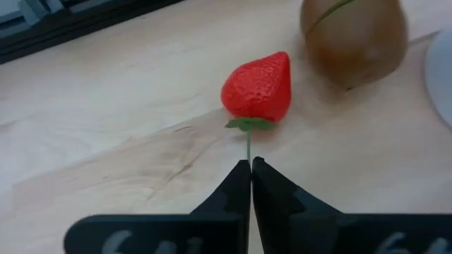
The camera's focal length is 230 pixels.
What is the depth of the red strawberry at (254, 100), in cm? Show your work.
Physical size ≈ 3.7 cm
Edge pixels: (225, 81), (281, 118)
Apparent size = sqrt((281 - 225)^2 + (118 - 81)^2) = 67 px
Distance from the camera = focal length * physical size / apparent size = 230 * 3.7 / 67 = 12.7 cm
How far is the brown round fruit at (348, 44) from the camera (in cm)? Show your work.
Physical size ≈ 5.3 cm
Edge pixels: (305, 44), (407, 44)
Apparent size = 407 - 305 = 102 px
Distance from the camera = focal length * physical size / apparent size = 230 * 5.3 / 102 = 12.0 cm
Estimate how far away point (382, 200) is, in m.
0.126
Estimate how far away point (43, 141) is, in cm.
14.9
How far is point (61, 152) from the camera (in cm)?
14.7
